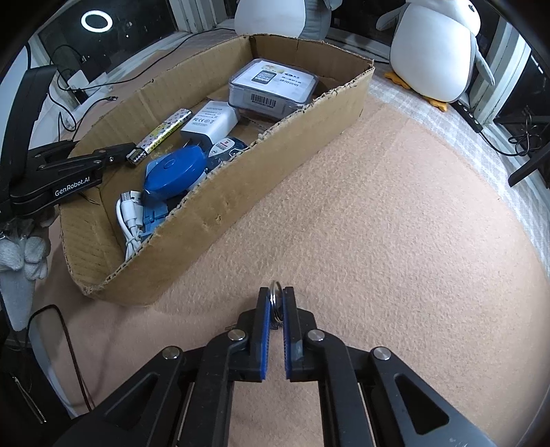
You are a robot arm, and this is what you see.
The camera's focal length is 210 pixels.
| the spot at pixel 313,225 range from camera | 15 cm |
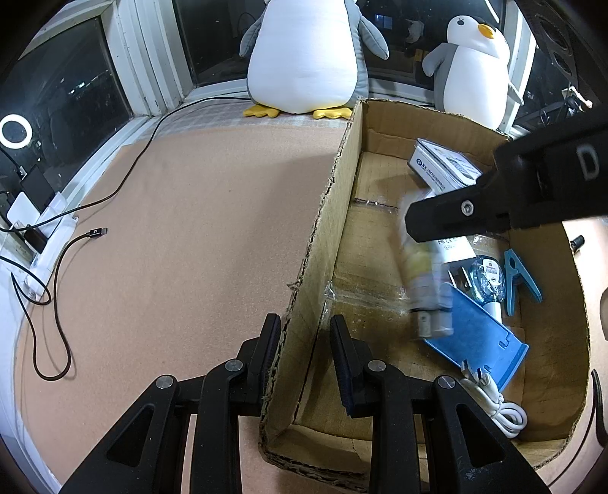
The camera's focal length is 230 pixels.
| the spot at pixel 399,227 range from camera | 17 cm |
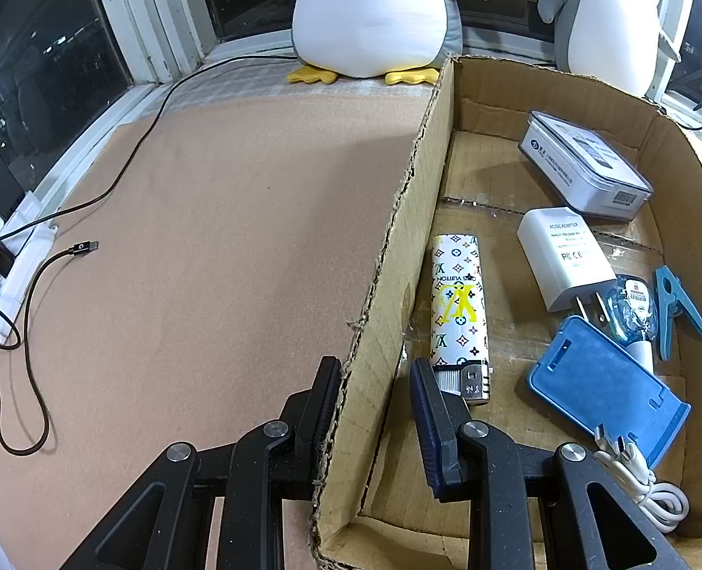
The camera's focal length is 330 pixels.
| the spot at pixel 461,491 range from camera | 6 cm |
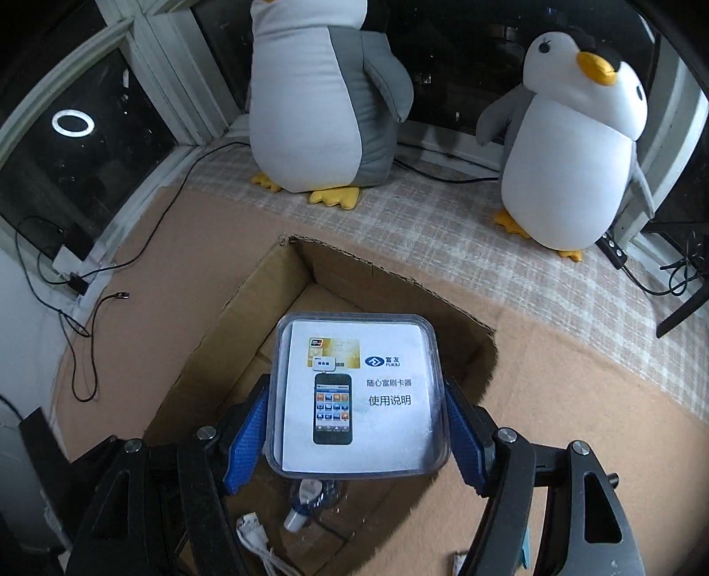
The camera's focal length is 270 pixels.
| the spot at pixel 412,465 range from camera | 9 cm |
